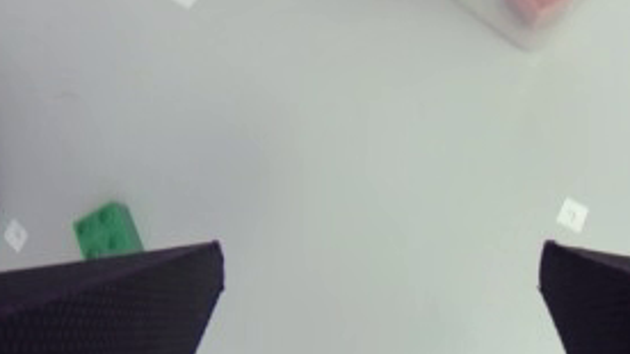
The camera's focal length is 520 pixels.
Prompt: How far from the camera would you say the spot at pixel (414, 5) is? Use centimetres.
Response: About 30.9 cm from the camera.

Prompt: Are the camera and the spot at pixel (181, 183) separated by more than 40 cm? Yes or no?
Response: no

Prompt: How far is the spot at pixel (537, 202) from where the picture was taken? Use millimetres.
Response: 271 mm.

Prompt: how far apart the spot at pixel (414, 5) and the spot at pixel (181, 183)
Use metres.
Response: Best guess: 0.180 m.

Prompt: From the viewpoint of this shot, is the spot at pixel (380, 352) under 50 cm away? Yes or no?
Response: yes

